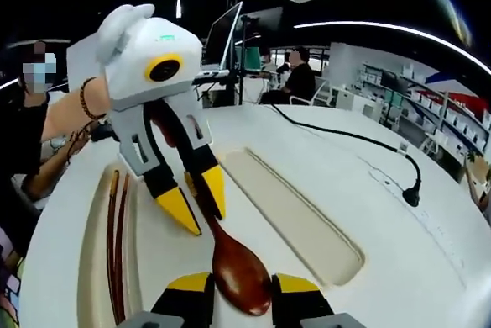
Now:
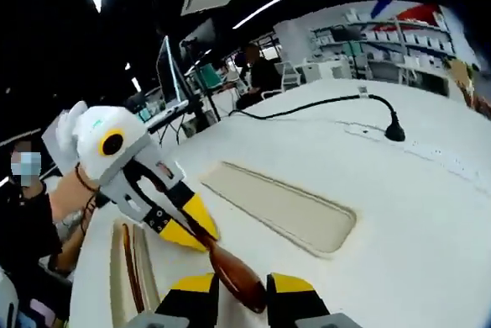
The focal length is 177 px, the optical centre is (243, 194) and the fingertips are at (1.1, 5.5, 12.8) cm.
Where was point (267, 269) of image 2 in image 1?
[273, 270]
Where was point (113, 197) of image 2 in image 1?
[120, 132]
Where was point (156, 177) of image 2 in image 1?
[182, 130]
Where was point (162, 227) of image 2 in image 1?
[162, 191]
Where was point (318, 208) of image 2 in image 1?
[330, 235]
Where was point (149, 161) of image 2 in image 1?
[180, 109]
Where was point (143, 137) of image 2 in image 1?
[190, 81]
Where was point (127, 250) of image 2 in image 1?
[111, 201]
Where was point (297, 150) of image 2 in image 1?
[322, 170]
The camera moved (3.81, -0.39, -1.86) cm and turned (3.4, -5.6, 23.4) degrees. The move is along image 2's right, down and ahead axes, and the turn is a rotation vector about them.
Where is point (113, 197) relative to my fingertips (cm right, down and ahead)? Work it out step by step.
In image 1: (120, 132)
Lens distortion: too large to triangulate
Depth by eye ≈ 14.7 cm
Right of the camera ≈ -13.4 cm
Down from the camera ≈ 0.2 cm
Offset = (right, down, depth) − fingertips = (-13.4, 0.2, 14.7) − (1.1, 5.5, 12.8) = (-14.5, -5.3, 1.9) cm
Would the fingertips close on that exact spot? no
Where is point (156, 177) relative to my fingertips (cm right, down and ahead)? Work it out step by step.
In image 1: (182, 130)
Lens distortion: too large to triangulate
Depth by eye ≈ 17.2 cm
Right of the camera ≈ -9.3 cm
Down from the camera ≈ -1.8 cm
Offset = (right, down, depth) − fingertips = (-9.3, -1.8, 17.2) − (1.1, 5.5, 12.8) = (-10.4, -7.3, 4.4) cm
Would the fingertips close on that exact spot? no
